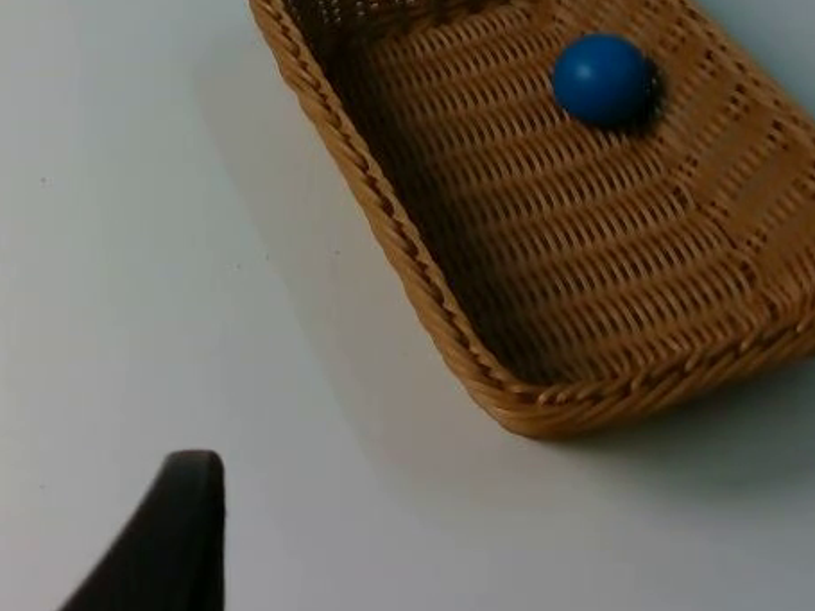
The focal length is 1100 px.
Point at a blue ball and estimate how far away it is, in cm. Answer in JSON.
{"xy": [600, 76], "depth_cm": 52.3}
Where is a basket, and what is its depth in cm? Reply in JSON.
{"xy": [597, 276], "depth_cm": 48.7}
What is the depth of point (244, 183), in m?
0.534
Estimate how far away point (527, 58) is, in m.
0.580
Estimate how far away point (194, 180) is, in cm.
53.6
